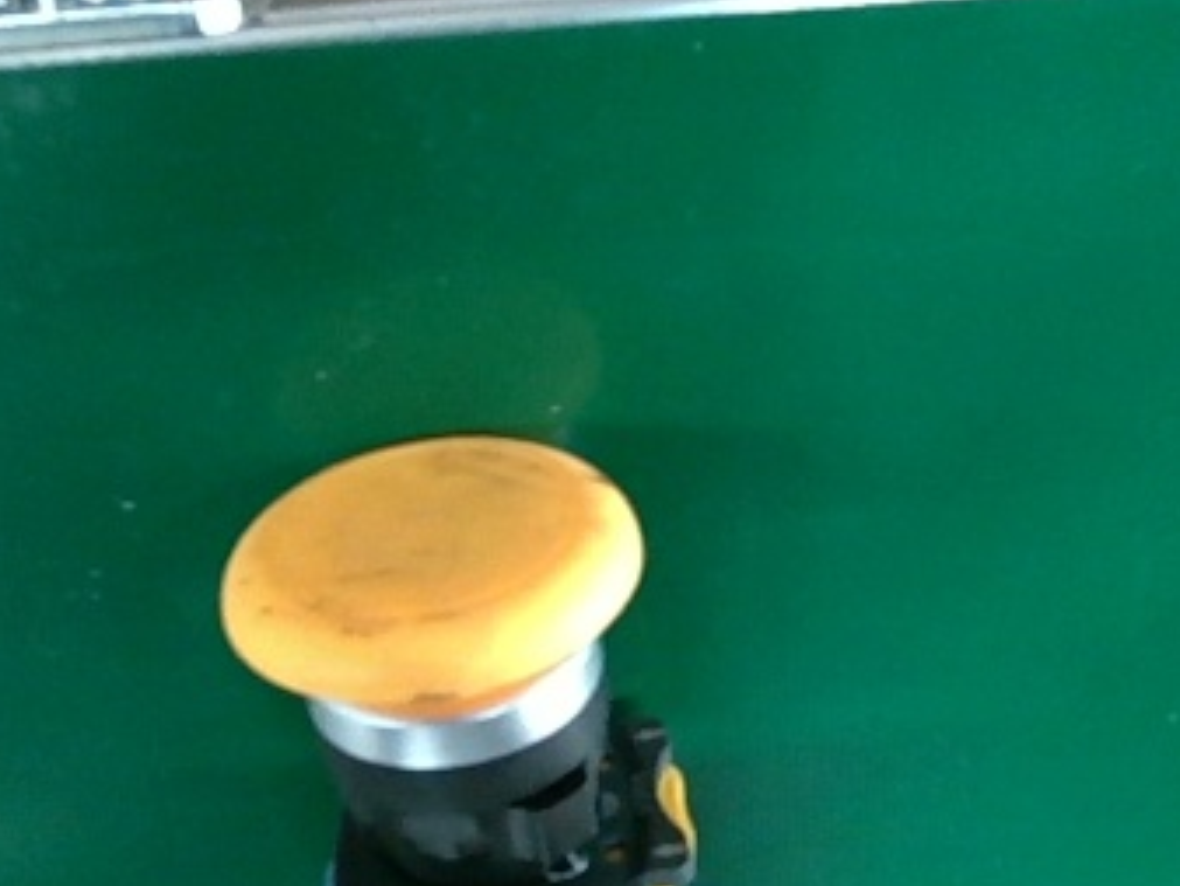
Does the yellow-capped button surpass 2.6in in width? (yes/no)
No.

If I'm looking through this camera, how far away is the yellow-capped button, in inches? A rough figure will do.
5in.

